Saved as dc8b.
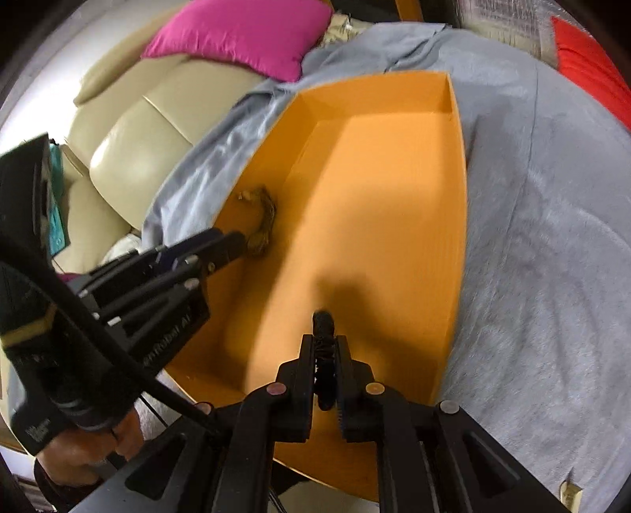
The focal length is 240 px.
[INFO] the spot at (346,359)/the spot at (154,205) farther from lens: spot at (154,205)
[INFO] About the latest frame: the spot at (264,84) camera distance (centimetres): 38.0
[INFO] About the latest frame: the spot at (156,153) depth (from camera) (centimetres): 38.2
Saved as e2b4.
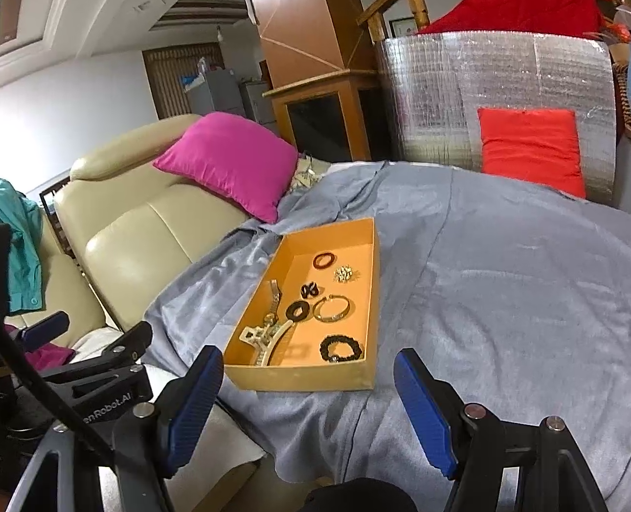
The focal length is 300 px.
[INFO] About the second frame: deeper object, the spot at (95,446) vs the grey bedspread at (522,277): grey bedspread at (522,277)
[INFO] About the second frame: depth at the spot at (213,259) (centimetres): 76.8
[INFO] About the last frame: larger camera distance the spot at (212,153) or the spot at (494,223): spot at (212,153)
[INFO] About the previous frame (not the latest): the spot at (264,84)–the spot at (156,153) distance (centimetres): 27.3
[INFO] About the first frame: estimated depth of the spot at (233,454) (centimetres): 4.4
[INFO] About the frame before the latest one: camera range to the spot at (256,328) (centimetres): 21.0
